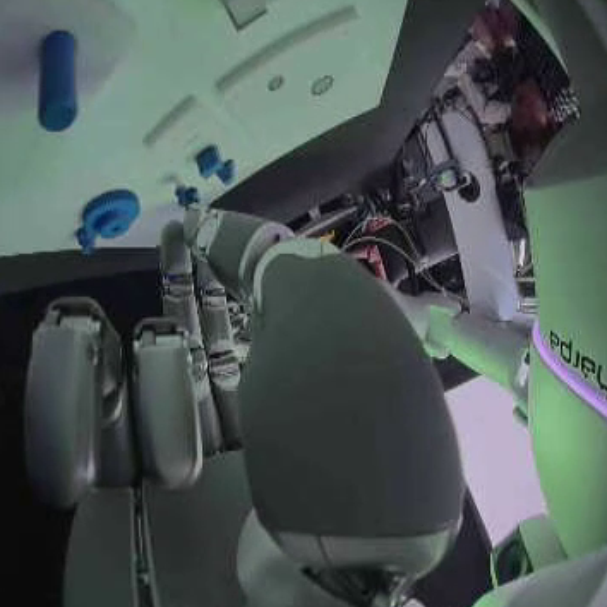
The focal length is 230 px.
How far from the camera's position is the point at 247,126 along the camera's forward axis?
7.47 inches

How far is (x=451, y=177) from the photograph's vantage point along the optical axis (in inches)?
50.35

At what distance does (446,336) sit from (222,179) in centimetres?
50.2

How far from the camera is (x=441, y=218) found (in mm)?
1297

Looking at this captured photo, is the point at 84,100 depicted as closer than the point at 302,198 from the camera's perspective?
Yes

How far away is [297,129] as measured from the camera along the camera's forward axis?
0.787 feet

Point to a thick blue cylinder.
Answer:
(59, 79)

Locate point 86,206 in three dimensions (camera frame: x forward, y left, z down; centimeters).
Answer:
(14.3, 19.7, -7.7)

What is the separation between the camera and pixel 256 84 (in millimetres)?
145

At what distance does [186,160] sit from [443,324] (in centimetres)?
53.2

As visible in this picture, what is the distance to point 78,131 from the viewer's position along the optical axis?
83mm

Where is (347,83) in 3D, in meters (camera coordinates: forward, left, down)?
(0.194, -0.052, -0.177)

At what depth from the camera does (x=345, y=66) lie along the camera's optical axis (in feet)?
0.55

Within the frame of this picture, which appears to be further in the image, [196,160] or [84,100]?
[196,160]

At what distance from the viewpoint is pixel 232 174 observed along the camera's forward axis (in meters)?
0.23

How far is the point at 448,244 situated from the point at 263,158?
145.8 cm

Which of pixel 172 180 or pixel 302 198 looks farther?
pixel 302 198

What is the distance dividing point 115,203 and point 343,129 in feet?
0.97
